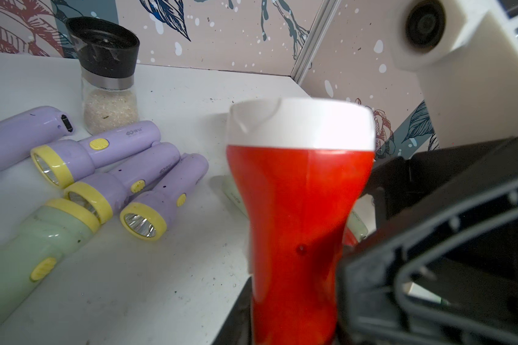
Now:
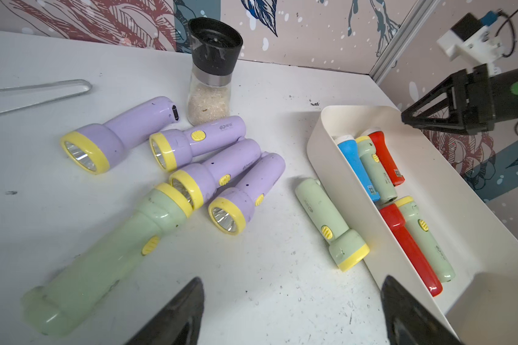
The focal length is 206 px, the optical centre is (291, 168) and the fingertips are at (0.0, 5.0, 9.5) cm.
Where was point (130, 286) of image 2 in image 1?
[20, 320]
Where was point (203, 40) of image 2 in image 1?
[89, 40]
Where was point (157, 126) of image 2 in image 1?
[42, 139]
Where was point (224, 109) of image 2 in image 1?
[131, 114]
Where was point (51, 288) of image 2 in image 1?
out of view
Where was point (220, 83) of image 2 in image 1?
[120, 87]
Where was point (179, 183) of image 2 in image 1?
[78, 196]
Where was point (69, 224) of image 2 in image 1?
out of view
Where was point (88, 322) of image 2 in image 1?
out of view
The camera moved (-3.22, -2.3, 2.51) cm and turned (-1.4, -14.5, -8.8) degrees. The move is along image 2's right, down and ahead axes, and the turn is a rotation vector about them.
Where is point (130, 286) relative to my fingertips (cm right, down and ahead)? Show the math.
In image 1: (20, 320)
Lens distortion: small
Corrected for the turn = (20, 320) rotated by (1.4, 14.5, 8.8) degrees = (117, 249)
Disparity in y = 249 - 286 = -37 px
Pixels from centre = 249 - 168 = 81 px
Depth = (focal length * move down - pixels from centre * move ahead) / disparity = (206 * (-2.3) - 81 * 2.51) / (-37) = (-473.8 - 203.31) / (-37) = -677.11 / (-37) = 18.3 cm
Right of the camera ~ -14.3 cm
Down from the camera ~ 9.9 cm
Offset = (right, down, depth) - fingertips = (-14.3, 9.9, 18.3) - (0.0, 5.0, 9.5) = (-14.3, 4.9, 8.8) cm
Would the fingertips close on that exact spot? no
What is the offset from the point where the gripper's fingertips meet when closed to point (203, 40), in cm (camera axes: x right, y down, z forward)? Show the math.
In image 1: (89, 40)
Lens distortion: small, but non-square pixels can throw off triangulation
Depth ~ 24.1 cm
Right of the camera ~ -10.3 cm
Down from the camera ~ -14.1 cm
Offset = (right, down, depth) - fingertips = (-10.3, -14.1, 24.1) - (0.0, 5.0, 9.5) = (-10.3, -19.1, 14.6) cm
Would the fingertips close on that exact spot? no
